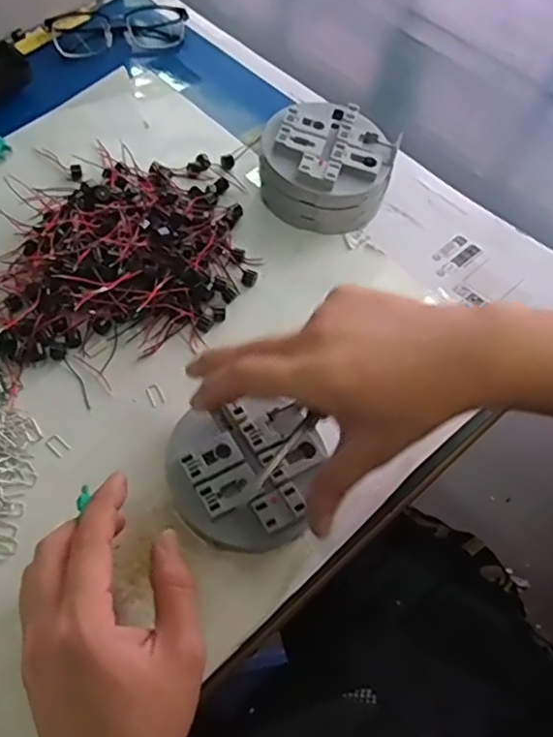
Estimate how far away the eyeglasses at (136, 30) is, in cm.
62.5
